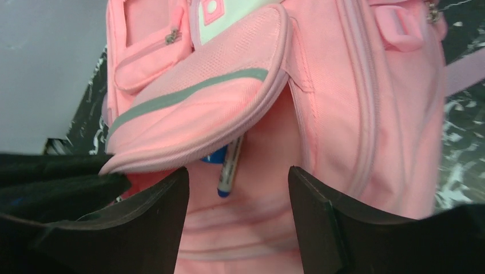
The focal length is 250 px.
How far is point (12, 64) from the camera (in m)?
0.446
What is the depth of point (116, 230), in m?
0.062
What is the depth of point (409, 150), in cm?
15.8
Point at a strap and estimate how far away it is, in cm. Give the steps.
Position in the image: (465, 71)
Opposite edges: (460, 59), (472, 84)
Size in pixels = √((472 − 460)² + (84 − 59)²) = 28 px
Physical size ≈ 2.5 cm
Depth = focal length × physical size / size in pixels = 250 × 2.5 / 28 = 22.3 cm
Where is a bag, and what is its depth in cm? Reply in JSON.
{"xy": [309, 79], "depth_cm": 15.2}
